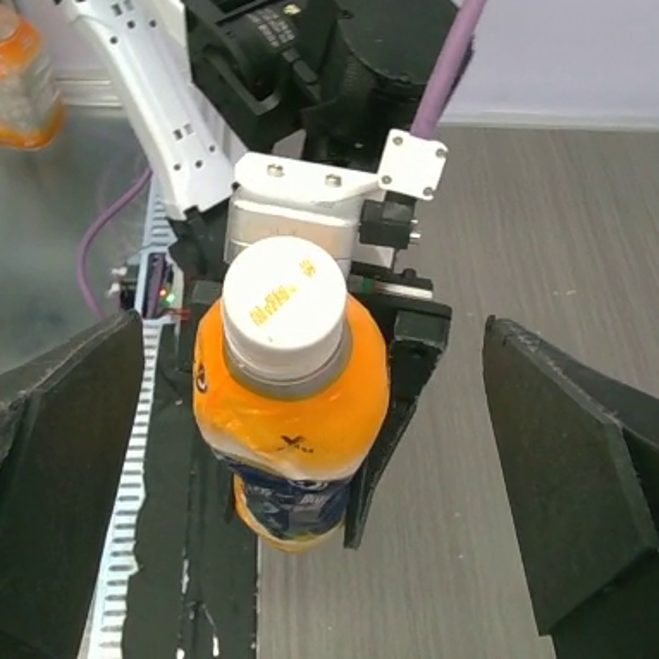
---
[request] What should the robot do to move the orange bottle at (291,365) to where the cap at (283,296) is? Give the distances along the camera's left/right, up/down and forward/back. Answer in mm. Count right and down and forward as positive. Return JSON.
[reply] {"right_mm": -2, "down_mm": -17, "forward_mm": -4}
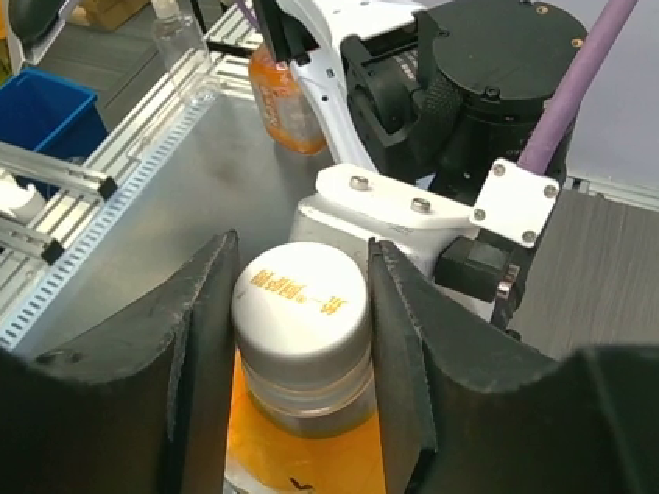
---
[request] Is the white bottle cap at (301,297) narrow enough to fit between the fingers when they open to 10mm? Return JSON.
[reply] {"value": false}
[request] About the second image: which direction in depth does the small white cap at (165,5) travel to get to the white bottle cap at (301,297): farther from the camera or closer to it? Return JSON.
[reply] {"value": "closer"}
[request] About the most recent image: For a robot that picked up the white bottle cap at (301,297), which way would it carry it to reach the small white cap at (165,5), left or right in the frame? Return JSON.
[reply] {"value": "left"}
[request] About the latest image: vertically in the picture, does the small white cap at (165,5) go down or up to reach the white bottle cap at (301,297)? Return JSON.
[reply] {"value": "down"}
